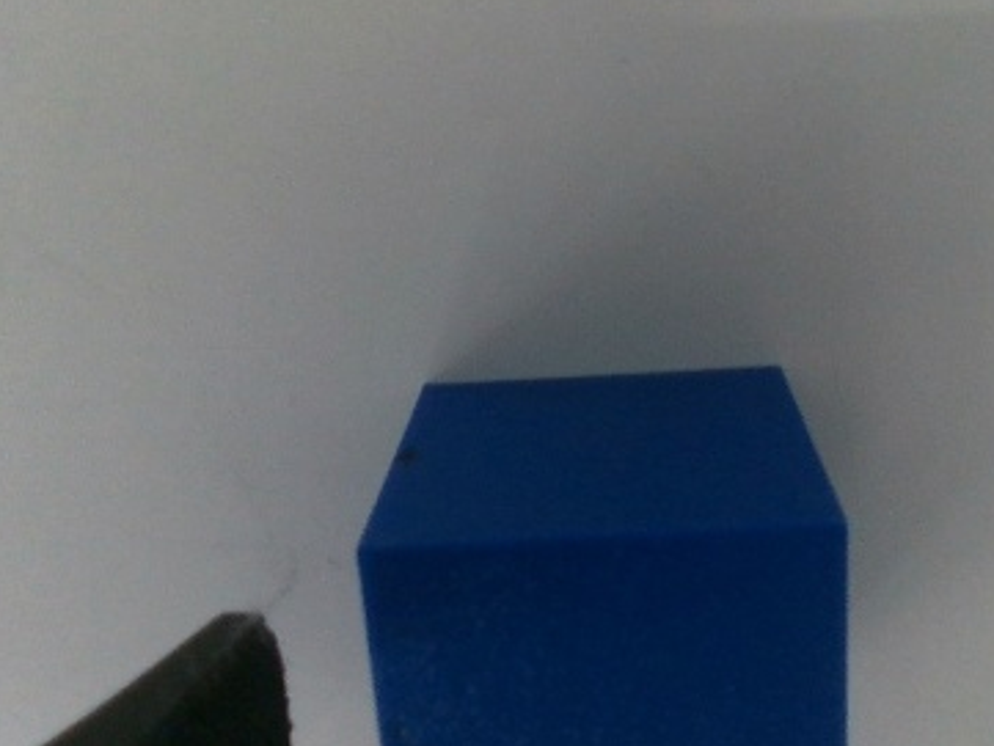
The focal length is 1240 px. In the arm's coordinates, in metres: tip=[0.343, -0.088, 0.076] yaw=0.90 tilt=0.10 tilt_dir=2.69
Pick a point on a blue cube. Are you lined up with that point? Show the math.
Blue cube: at (609, 609)
Going straight down, the gripper lands at: (668, 614)
Gap right in the image ≈ -0.006 m
Gap up in the image ≈ 0.000 m
Image right, in the arm's axes = (cos(yaw), sin(yaw)) = (cos(0.90), sin(0.90)) = (0.622, 0.783)
Image up, in the arm's axes = (-sin(yaw), cos(yaw)) = (-0.783, 0.622)
Move = gap right * image right + gap up * image up = -0.006 * (0.622, 0.783) + 0.000 * (-0.783, 0.622) = (-0.004, -0.005) m
Target = tip + move = (0.343, -0.088) + (-0.004, -0.005) = (0.339, -0.093) m
Distance to move = sqrt((-0.004)^2 + (-0.005)^2) = 0.006 m
Lined up (within 0.02 m)? 0.006 < 0.02, so yes
